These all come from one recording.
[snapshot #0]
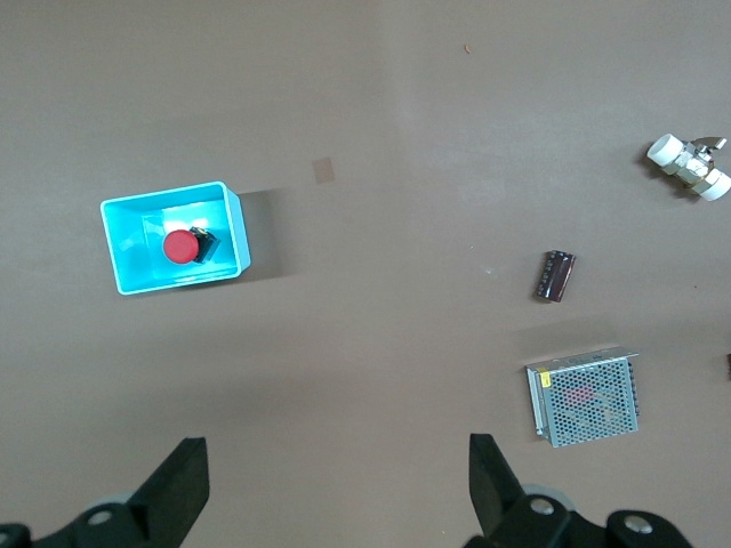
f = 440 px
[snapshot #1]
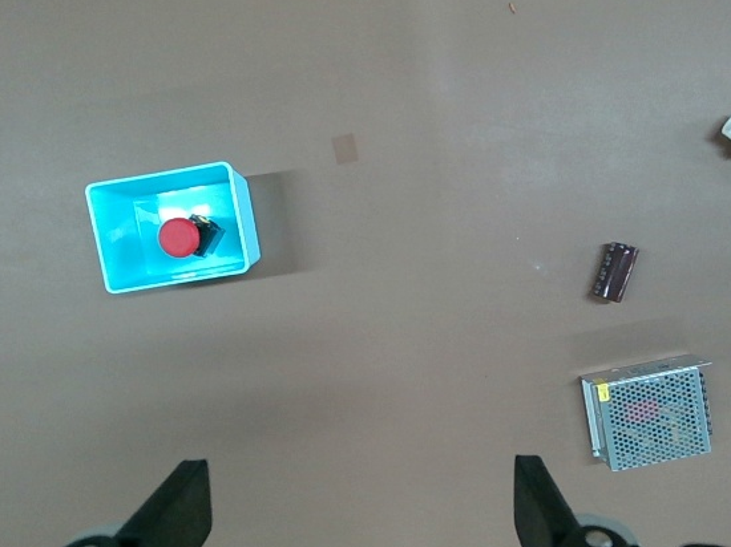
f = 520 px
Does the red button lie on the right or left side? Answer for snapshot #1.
Left
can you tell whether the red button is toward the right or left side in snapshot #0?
Left
